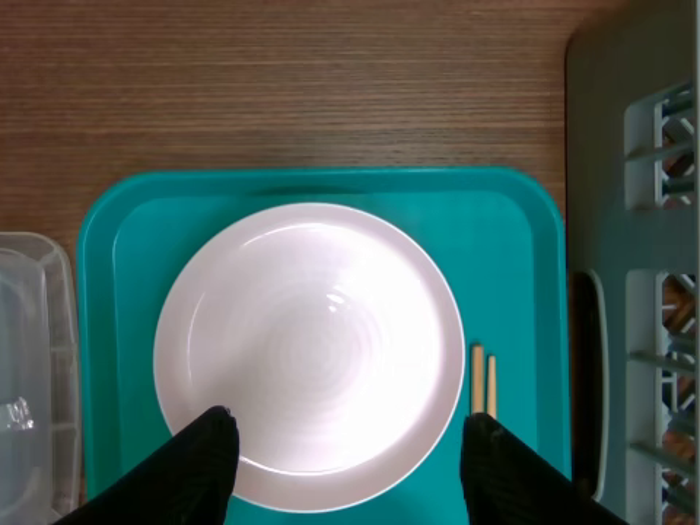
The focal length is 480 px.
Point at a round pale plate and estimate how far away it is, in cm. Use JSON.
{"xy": [309, 334], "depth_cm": 29.8}
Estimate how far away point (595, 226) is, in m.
0.298
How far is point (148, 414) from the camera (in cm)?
29.2
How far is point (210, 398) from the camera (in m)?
0.289
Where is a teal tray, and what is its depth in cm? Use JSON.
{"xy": [477, 213], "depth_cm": 31.5}
